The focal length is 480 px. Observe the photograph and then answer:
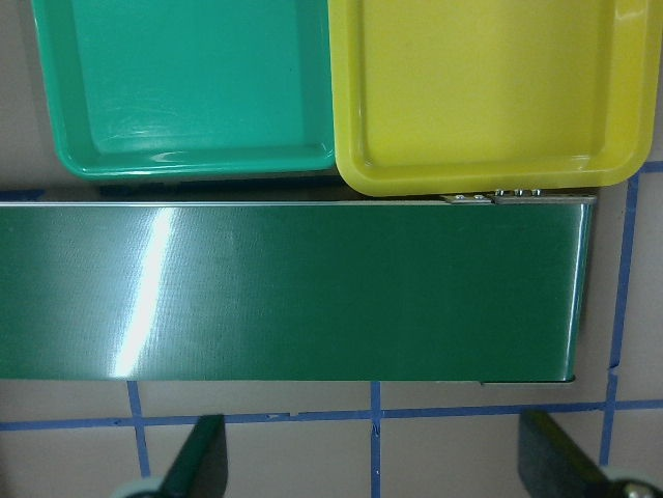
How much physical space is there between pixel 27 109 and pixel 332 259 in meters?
0.306

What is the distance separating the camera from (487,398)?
0.488 m

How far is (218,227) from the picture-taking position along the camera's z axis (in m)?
0.380

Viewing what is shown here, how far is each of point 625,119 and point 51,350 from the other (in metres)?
0.528

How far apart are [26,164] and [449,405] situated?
18.41 inches

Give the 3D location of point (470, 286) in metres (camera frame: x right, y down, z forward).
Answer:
(0.108, 0.033, 0.388)

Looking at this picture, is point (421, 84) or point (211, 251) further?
point (421, 84)

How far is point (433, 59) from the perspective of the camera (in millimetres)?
412

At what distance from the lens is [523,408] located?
1.610ft

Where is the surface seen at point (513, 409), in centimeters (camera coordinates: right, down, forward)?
(18.0, 16.8, 49.1)

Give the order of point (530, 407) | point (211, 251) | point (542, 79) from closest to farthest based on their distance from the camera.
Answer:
point (211, 251)
point (542, 79)
point (530, 407)

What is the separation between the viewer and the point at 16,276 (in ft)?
1.285

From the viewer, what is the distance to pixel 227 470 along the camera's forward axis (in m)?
0.148

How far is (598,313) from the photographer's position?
467mm

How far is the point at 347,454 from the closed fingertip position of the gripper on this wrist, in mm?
380

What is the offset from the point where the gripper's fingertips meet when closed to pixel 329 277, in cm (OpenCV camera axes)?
(-1.7, -3.4, 22.8)

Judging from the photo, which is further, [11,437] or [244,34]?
[11,437]

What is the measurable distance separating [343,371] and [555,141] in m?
0.276

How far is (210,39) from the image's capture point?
41.0 cm

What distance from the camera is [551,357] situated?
40.4 cm

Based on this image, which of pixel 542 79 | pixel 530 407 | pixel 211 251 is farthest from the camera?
pixel 530 407

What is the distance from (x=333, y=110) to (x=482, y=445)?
37.1cm

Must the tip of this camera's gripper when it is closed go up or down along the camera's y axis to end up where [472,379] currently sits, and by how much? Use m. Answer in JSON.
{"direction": "down", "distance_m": 0.053}

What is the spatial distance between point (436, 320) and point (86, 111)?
353 mm

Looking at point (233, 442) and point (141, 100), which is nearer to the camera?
point (141, 100)

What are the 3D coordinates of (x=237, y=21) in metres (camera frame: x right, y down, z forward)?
(-0.085, -0.190, 0.406)

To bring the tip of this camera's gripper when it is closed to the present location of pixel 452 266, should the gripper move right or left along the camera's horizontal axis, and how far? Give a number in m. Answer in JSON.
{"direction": "right", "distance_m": 0.081}
